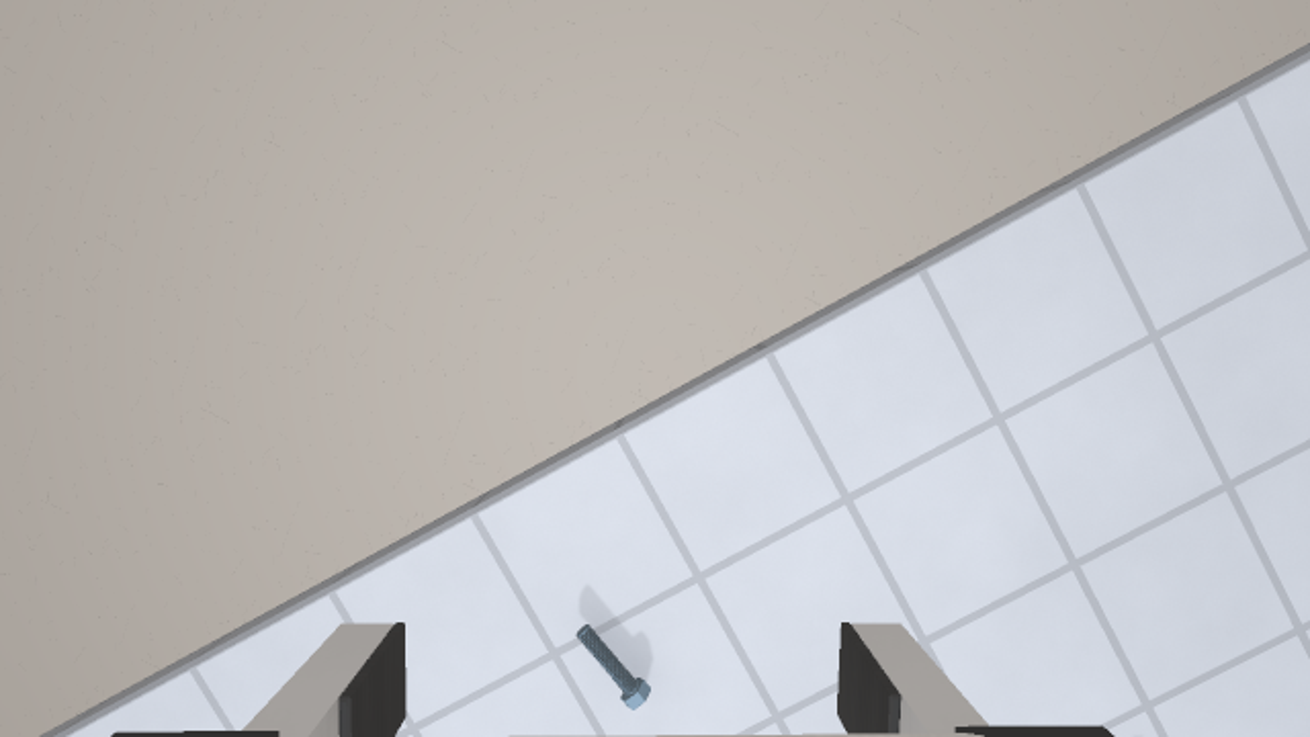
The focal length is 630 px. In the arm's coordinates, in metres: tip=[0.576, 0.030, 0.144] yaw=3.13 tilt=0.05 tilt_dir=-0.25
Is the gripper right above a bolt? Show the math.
Bolt: pixel (615, 668)
Going straight down, the gripper lands at: (642, 500)
Offset right in the picture ~ -0.008 m
Offset up in the picture ~ -0.057 m
Picture right, in the arm's axes = (cos(yaw), sin(yaw)) = (cos(3.13), sin(3.13)) = (-1.000, 0.012)
Picture up, in the arm's axes = (-sin(yaw), cos(yaw)) = (-0.012, -1.000)
Move = offset right * picture right + offset up * picture up = -0.008 * (-1.000, 0.012) + (-0.057) * (-0.012, -1.000) = (0.009, 0.057) m
Target = tip + move = (0.576, 0.030) + (0.009, 0.057) = (0.585, 0.087) m
Length of the move = sqrt(0.009**2 + 0.057**2) = 0.058 m
Lined up (within 0.02 m)? 0.058 >= 0.02, so no
